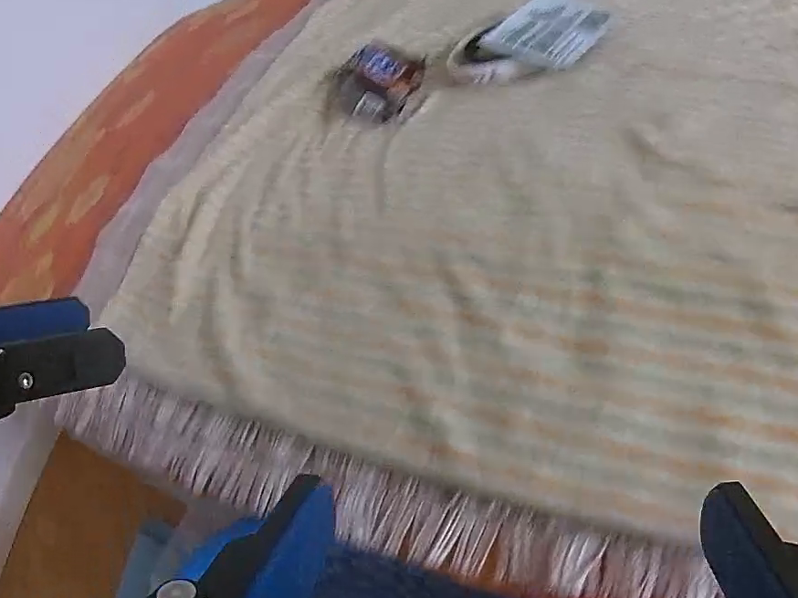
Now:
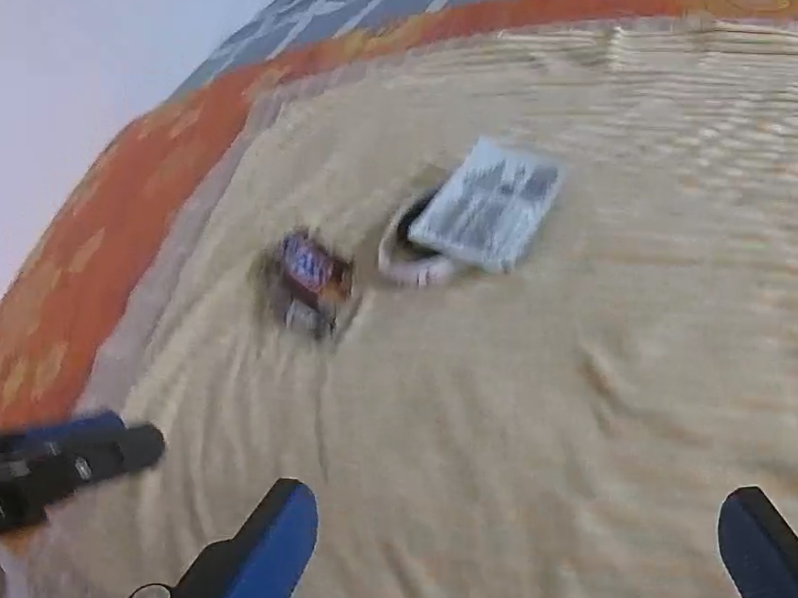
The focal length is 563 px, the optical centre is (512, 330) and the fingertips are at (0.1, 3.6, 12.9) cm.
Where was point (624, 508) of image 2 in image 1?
[668, 227]
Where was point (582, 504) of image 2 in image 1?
[629, 222]
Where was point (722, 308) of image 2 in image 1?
[751, 108]
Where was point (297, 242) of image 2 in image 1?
[374, 50]
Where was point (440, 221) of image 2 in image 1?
[508, 34]
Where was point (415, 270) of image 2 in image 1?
[482, 68]
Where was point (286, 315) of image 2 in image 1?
[354, 107]
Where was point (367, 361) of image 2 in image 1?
[431, 132]
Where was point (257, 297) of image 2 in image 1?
[325, 100]
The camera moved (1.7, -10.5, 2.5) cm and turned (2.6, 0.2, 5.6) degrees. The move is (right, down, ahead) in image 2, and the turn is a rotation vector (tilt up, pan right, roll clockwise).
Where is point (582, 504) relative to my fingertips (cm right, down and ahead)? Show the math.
Same point in image 1: (629, 222)
Lens distortion: small
Without the rotation = (629, 222) rotated by (-2.6, -0.2, -5.6) degrees = (616, 238)
Shift in y = 238 - 504 = -266 px
Pixels from centre = 238 - 330 = -92 px
Depth = (focal length · move down - pixels from centre · move ahead) / shift = (563 · (-10.5) - (-92) · 2.5) / (-266) = (-5911.5 - (-230)) / (-266) = -5681.5 / (-266) = 21.4 cm
Right of the camera ≈ 2.8 cm
Down from the camera ≈ 6.9 cm
From the fingertips = (right, down, depth) - fingertips = (2.8, 6.9, 21.4) - (0.1, 3.6, 12.9) = (2.7, 3.3, 8.5) cm
Would closing now pinch that exact spot? no
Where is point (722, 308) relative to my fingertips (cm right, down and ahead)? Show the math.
Same point in image 1: (751, 108)
Lens distortion: too large to triangulate
Depth by eye ≈ 23.7 cm
Right of the camera ≈ 9.3 cm
Down from the camera ≈ -1.0 cm
From the fingertips = (right, down, depth) - fingertips = (9.3, -1.0, 23.7) - (0.1, 3.6, 12.9) = (9.2, -4.6, 10.8) cm
Would closing now pinch that exact spot? no
